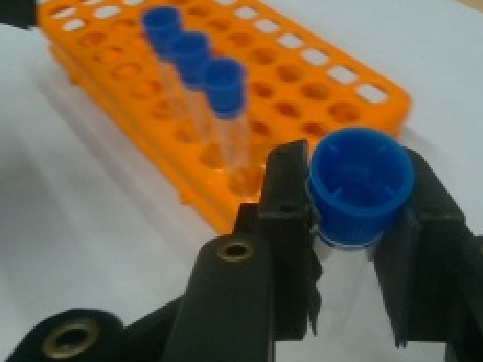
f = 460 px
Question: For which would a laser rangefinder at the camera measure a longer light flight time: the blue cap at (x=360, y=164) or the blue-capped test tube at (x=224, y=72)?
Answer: the blue-capped test tube

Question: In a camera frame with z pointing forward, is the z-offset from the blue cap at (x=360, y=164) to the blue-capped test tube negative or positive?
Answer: positive

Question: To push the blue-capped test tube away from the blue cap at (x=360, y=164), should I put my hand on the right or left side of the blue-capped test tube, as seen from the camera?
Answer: right

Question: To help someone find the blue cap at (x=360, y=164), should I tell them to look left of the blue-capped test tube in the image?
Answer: no

